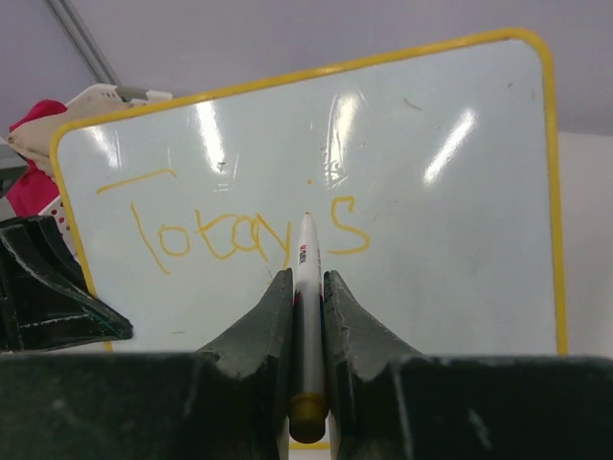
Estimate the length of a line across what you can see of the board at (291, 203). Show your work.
Actual span ≈ 34.5 cm
Endpoints: (69, 215), (558, 190)
Span in pixels = √((558 − 69)² + (215 − 190)²) = 490 px
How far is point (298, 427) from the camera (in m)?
0.088
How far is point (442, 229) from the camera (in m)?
0.259
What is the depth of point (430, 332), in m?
0.281
